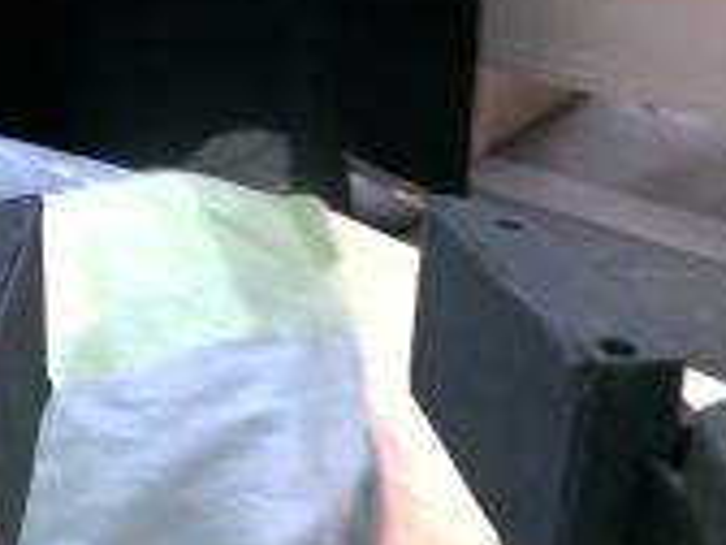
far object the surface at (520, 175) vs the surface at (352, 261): surface at (520, 175)
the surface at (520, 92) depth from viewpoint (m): 2.16
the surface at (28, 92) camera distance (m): 1.49
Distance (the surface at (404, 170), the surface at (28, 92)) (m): 0.69
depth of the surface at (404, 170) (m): 1.77
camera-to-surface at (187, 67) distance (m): 1.74
